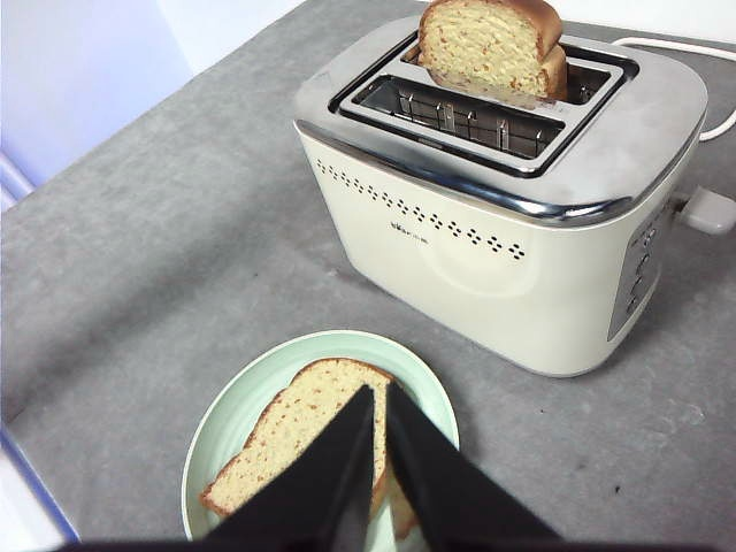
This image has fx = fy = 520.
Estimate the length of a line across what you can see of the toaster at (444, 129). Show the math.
Real span ≈ 26.4 cm
Edges: (326, 65), (662, 248)
Span in the image = √((662 − 326)² + (248 − 65)²) = 383 px
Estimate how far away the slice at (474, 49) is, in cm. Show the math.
Real span ≈ 9.4 cm
Edges: (420, 49), (561, 49)
Span in the image = 561 − 420 = 141 px
Depth = focal length × real span ÷ span in the image = 520 × 9.4 ÷ 141 = 34.7 cm
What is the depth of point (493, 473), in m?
0.357
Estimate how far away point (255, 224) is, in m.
0.581
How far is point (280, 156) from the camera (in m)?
0.654
